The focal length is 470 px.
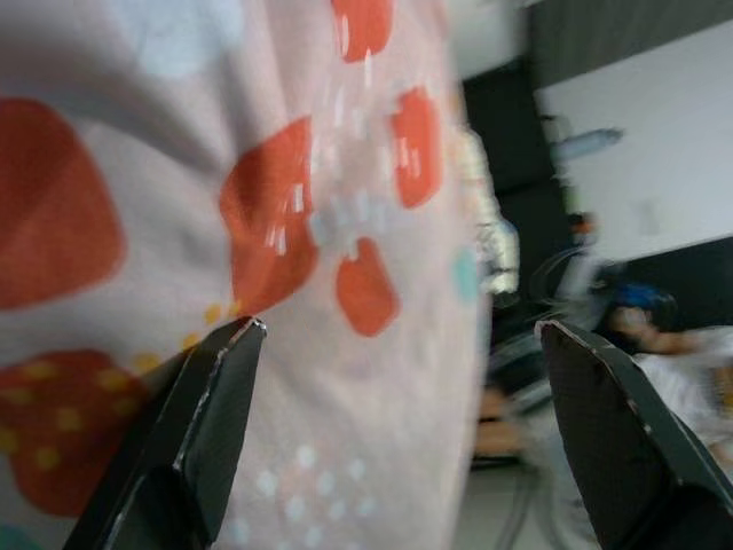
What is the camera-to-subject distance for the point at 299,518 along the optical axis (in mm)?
118

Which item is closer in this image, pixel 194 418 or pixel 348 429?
pixel 194 418

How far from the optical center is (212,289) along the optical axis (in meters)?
0.096

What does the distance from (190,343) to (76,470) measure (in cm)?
2.8

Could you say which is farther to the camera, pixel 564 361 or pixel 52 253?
pixel 564 361

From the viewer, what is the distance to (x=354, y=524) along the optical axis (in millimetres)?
142

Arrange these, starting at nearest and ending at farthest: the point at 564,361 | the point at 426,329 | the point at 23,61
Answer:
the point at 23,61 < the point at 564,361 < the point at 426,329

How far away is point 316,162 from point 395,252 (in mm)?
57

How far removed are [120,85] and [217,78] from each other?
0.062 ft

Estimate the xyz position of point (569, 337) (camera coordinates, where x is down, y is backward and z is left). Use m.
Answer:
(0.013, -0.096, -0.042)

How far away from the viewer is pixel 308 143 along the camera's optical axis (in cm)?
11.9

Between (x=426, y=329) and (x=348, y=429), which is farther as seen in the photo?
(x=426, y=329)

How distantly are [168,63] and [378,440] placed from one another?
0.126 m

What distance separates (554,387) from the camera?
0.337 feet

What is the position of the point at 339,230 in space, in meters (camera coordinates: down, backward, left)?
(-0.012, -0.135, 0.009)

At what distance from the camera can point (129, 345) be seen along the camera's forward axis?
0.260ft

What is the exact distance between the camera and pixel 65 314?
7.3cm

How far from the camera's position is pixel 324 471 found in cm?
12.8

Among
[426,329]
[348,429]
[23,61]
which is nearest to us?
[23,61]

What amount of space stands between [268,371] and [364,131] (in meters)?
0.081

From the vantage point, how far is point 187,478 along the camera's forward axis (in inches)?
2.57

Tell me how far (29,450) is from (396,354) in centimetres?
11.7

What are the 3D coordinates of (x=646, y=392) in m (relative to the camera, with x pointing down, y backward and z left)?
(0.020, -0.076, -0.046)
